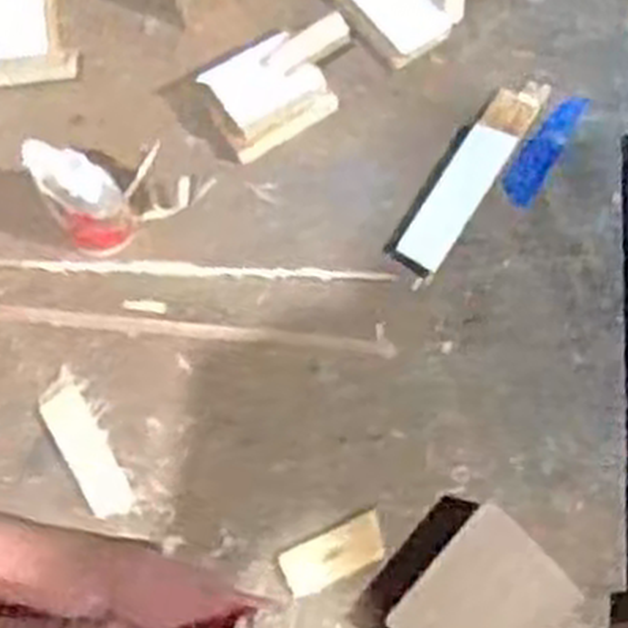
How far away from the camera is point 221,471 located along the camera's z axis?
26.53 inches

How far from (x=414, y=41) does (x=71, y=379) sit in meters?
0.289

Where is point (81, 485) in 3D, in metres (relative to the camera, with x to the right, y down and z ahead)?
(-0.131, 0.096, 0.674)

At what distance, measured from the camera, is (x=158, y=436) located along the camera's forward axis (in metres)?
0.679

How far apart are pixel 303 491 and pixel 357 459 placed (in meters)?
0.035

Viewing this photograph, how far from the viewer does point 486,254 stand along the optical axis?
69.3 cm

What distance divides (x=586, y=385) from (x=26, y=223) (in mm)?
347

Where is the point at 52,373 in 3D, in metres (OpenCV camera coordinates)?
(-0.150, 0.034, 0.691)

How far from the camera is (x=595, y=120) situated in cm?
70.5

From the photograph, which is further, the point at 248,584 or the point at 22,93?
the point at 22,93

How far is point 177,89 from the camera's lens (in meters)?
0.747

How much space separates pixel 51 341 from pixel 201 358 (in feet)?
0.290

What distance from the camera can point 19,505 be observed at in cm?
67.8

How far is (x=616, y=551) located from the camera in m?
0.631

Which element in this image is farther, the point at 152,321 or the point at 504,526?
the point at 152,321

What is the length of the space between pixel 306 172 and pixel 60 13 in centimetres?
18.7

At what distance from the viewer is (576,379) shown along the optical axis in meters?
0.669

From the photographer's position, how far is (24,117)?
0.736 meters

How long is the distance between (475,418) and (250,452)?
0.130 metres

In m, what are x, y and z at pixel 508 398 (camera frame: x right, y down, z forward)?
(0.111, 0.048, 0.671)

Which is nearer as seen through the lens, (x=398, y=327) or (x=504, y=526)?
(x=504, y=526)
